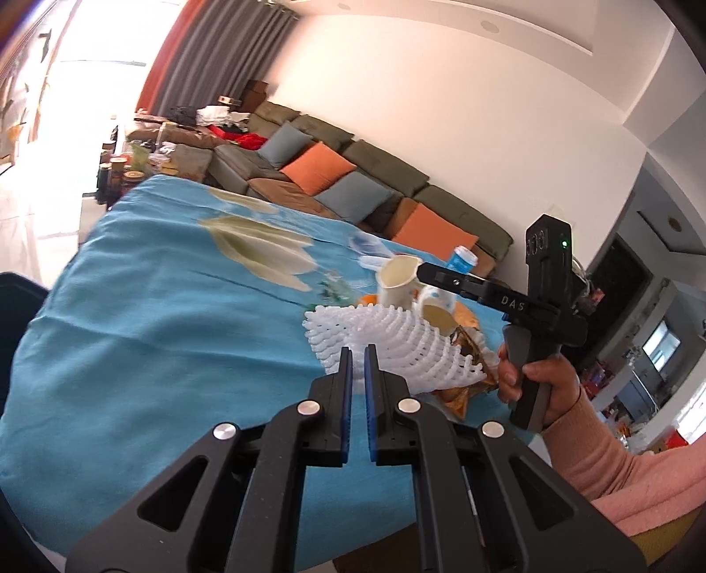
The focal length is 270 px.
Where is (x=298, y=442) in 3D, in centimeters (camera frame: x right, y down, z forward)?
(-1.5, 4.2, 6.1)

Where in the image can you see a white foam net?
(397, 347)

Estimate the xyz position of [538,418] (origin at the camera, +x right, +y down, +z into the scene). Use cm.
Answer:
(17.4, 12.9, 19.0)

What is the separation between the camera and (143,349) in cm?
12.4

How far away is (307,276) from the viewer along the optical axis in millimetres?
302

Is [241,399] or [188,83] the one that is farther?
[188,83]

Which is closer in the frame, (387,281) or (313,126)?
(387,281)

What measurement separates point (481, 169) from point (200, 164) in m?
1.70

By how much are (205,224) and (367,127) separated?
2176mm

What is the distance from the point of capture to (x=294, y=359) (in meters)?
0.20

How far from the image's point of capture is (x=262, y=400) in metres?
0.15

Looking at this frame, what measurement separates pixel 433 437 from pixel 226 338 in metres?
0.16

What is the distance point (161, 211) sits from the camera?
244mm

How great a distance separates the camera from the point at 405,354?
146 mm

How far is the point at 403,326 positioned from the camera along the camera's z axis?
163 millimetres

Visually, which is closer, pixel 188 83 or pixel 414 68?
pixel 414 68

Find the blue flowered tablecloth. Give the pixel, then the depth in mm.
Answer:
(155,334), 138 mm

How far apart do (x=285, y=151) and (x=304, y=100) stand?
3.195ft

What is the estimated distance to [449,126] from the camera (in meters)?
1.68

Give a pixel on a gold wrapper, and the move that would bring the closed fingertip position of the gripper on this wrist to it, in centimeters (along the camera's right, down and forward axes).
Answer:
(458,397), offset (9.4, 6.9, 8.8)
